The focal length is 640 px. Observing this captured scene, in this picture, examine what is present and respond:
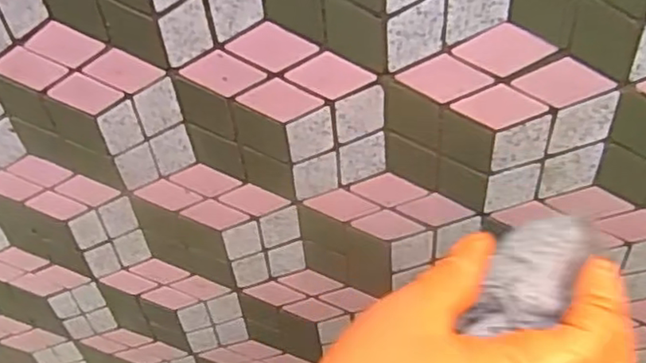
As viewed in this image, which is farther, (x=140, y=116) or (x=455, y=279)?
(x=140, y=116)

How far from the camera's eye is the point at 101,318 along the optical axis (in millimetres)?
475

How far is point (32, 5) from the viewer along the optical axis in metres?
0.29

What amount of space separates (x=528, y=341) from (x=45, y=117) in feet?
0.87

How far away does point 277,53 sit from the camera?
0.29m

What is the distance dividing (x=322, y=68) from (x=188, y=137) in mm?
88

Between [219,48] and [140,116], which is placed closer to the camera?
[219,48]

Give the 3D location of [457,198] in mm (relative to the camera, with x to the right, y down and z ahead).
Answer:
(70, 9, 334)

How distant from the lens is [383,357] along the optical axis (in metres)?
0.26

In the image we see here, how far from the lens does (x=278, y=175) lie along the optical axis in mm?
344

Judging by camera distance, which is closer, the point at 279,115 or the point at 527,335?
the point at 527,335

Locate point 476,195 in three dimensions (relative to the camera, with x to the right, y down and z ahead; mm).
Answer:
(80, 7, 330)

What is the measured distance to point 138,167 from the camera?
0.36 metres

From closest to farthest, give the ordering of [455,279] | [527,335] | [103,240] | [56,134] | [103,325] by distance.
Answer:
[527,335] → [455,279] → [56,134] → [103,240] → [103,325]

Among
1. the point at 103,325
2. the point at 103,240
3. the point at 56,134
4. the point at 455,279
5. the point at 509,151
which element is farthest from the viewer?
the point at 103,325

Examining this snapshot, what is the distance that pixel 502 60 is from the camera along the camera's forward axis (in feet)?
0.89

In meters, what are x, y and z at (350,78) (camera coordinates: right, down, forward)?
(0.013, -0.047, 0.291)

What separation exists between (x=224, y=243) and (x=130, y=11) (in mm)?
159

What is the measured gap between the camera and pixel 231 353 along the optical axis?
48.2 cm

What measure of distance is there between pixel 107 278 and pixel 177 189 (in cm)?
11.4

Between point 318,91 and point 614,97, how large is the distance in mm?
130

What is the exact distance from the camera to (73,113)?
1.102ft

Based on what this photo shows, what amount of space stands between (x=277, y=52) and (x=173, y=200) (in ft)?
0.42
